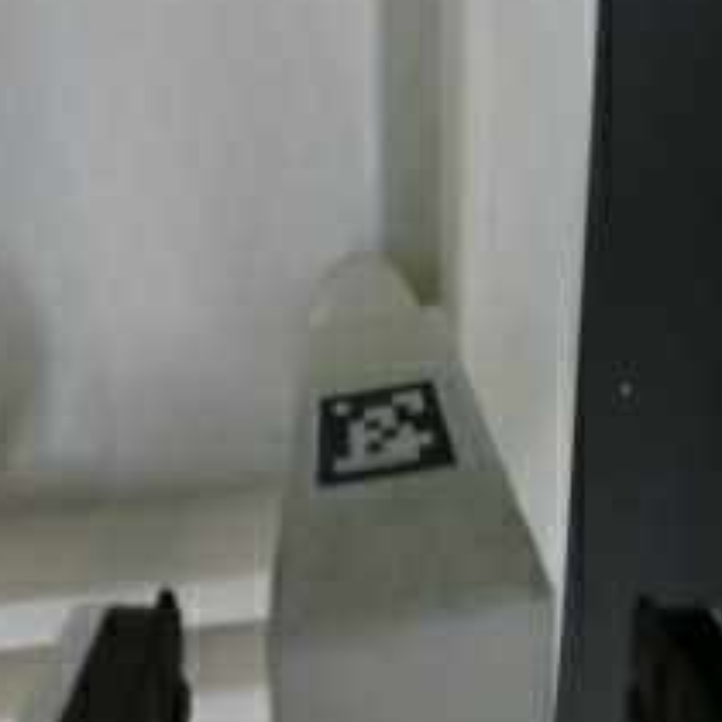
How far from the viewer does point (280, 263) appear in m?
0.140

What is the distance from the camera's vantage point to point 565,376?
12.1cm

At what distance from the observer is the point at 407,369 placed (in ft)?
0.322

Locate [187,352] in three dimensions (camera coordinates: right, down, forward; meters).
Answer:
(-0.045, -0.001, 0.143)

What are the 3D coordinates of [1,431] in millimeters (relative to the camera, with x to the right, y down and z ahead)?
(-94, 10, 144)

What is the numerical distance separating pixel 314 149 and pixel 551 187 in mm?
57

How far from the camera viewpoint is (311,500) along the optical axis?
0.074 m

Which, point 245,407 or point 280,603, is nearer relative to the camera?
point 280,603

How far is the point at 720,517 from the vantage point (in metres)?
0.164

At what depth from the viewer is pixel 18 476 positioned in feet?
0.481

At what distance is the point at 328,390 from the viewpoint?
0.310 feet

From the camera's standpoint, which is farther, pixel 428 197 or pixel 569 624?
pixel 569 624

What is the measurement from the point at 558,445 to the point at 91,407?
0.118 metres

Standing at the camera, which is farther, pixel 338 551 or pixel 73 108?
pixel 73 108

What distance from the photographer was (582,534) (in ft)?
0.530

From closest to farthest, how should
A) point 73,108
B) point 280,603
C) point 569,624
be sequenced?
point 280,603 < point 73,108 < point 569,624

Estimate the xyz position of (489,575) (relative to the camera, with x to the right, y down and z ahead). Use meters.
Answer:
(0.015, 0.014, 0.061)

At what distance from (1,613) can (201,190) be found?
7.6 cm

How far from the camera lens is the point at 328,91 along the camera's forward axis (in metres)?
0.133

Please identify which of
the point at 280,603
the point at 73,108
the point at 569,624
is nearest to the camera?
the point at 280,603

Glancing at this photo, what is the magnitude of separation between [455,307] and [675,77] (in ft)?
0.237

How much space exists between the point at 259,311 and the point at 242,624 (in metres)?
0.045
